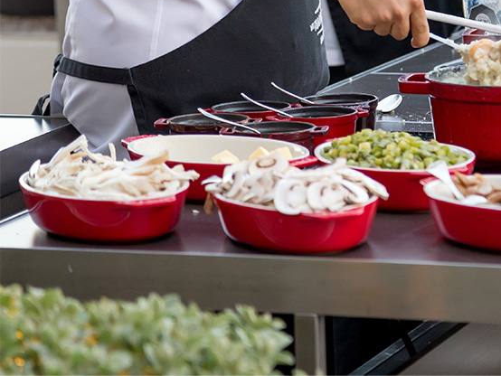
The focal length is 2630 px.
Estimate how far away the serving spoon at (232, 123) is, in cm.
354.6
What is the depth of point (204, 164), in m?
3.441
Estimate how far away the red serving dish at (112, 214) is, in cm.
325.3
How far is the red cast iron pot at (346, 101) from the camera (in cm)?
370.2
